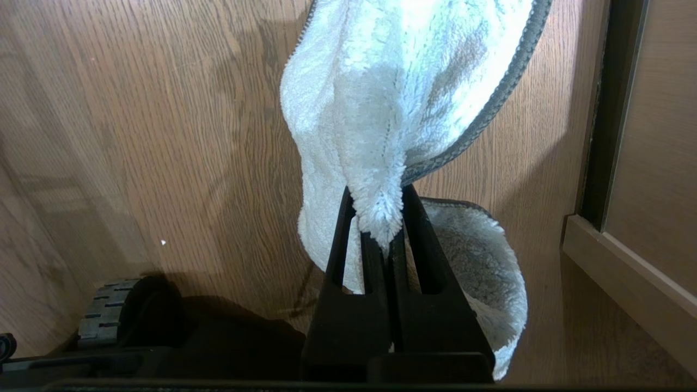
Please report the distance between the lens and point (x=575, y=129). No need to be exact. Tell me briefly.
Point (x=575, y=129) lies at roughly 47cm from the camera.
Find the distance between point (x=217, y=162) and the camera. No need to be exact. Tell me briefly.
Point (x=217, y=162) lies at roughly 47cm from the camera.
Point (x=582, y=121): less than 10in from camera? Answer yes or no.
no
